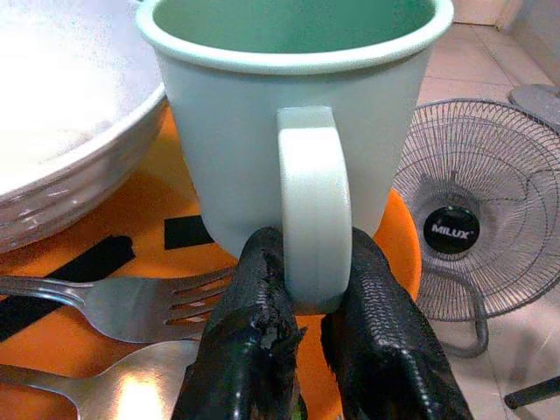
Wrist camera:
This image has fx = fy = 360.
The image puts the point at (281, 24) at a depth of 132 mm.
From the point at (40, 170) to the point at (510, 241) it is 738 mm.
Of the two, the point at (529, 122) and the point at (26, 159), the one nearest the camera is the point at (26, 159).
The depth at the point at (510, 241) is 647 mm.
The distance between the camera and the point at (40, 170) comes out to 94 mm.
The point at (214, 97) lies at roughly 80 mm from the camera.
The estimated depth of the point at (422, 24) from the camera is 97 mm.
